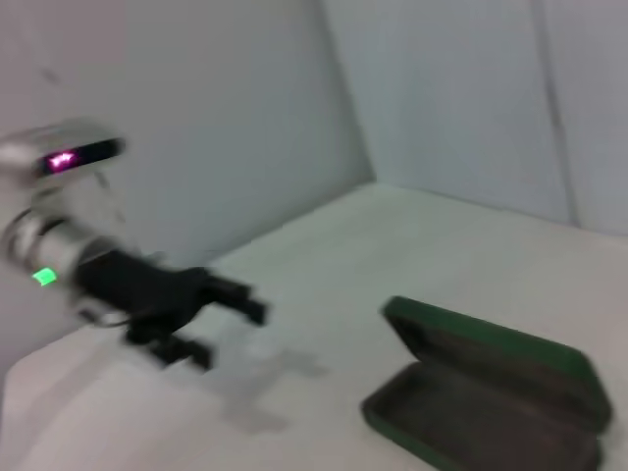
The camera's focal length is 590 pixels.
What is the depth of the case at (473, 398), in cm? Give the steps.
True span: about 15.2 cm
Edge pixels: (395, 376), (598, 434)
Span in pixels = sqrt((598 - 395)^2 + (434 - 376)^2) = 211 px
Depth = focal length * true span / span in pixels = 590 * 15.2 / 211 = 42.5 cm
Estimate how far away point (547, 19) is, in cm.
52.0
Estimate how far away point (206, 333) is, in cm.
67.7
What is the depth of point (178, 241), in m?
0.843
